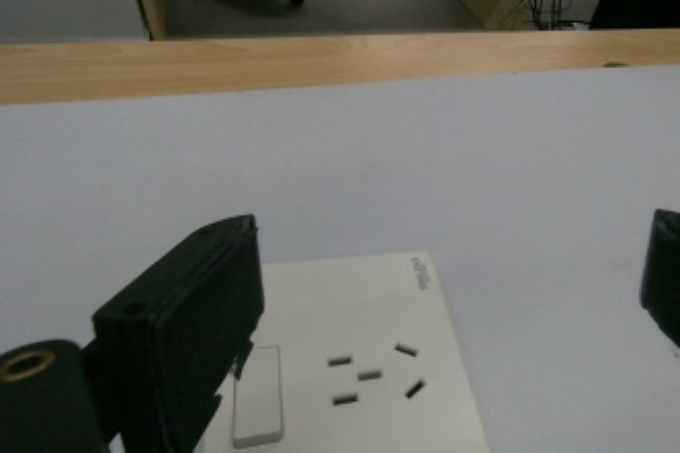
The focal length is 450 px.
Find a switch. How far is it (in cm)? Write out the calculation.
Position in the image: (257, 394)
Edge pixels: (234, 397), (281, 397)
Span in the image = 281 - 234 = 47 px
Real span: about 1.4 cm
Depth = focal length * real span / span in the image = 450 * 1.4 / 47 = 13.4 cm
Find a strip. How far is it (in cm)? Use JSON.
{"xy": [371, 361], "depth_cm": 15.2}
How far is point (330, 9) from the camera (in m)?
1.642
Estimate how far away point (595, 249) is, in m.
0.239
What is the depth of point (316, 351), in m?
0.152
